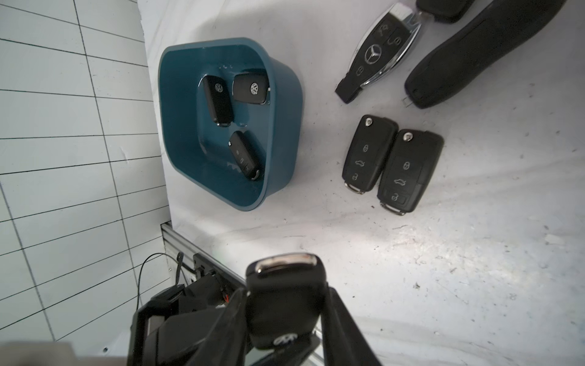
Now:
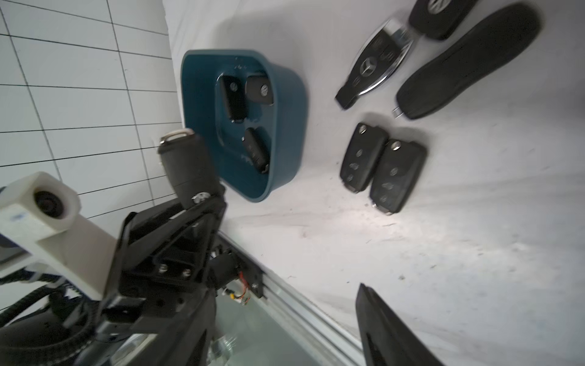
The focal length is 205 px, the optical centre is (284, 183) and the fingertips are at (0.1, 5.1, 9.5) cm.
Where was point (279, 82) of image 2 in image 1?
[276, 71]
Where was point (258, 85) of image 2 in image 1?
[247, 83]
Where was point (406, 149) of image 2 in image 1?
[421, 138]
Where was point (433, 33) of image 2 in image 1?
[443, 13]
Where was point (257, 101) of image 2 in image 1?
[245, 101]
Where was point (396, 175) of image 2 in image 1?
[410, 169]
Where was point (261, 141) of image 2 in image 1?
[250, 145]
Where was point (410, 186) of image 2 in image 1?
[426, 180]
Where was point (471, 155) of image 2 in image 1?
[492, 141]
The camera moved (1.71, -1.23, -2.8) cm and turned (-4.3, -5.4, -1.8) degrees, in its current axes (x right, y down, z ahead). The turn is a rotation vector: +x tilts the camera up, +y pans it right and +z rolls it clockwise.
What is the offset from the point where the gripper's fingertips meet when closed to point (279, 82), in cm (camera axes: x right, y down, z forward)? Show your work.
In image 1: (276, 71)
Lens distortion: small
Corrected for the turn = (276, 71) rotated by (4.3, 5.4, 1.8) degrees = (299, 50)
Disparity in y = 50 - 82 = -32 px
Pixels from centre = 50 - 183 = -133 px
Depth = (focal length * move down - pixels from centre * move ahead) / disparity = (205 * (-1.23) - (-133) * (-2.8)) / (-32) = (-252.15 - 372.4) / (-32) = -624.55 / (-32) = 19.5 cm
Right of the camera ≈ -0.4 cm
Down from the camera ≈ -8.9 cm
Offset = (right, down, depth) - fingertips = (-0.4, -8.9, 19.5) - (0.1, 5.1, 9.5) = (-0.5, -14.0, 10.0) cm
Would the fingertips close on that exact spot? no
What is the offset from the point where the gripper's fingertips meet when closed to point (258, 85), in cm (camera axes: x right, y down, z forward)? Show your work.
In image 1: (247, 83)
Lens distortion: small
Corrected for the turn = (247, 83) rotated by (4.3, 5.4, 1.8) degrees = (269, 64)
Disparity in y = 64 - 85 = -21 px
Pixels from centre = 64 - 183 = -119 px
Depth = (focal length * move down - pixels from centre * move ahead) / disparity = (205 * (-1.23) - (-119) * (-2.8)) / (-21) = (-252.15 - 333.2) / (-21) = -585.35 / (-21) = 27.9 cm
Right of the camera ≈ -3.5 cm
Down from the camera ≈ -12.4 cm
Offset = (right, down, depth) - fingertips = (-3.5, -12.4, 27.9) - (0.1, 5.1, 9.5) = (-3.6, -17.5, 18.4) cm
Would the fingertips close on that exact spot? no
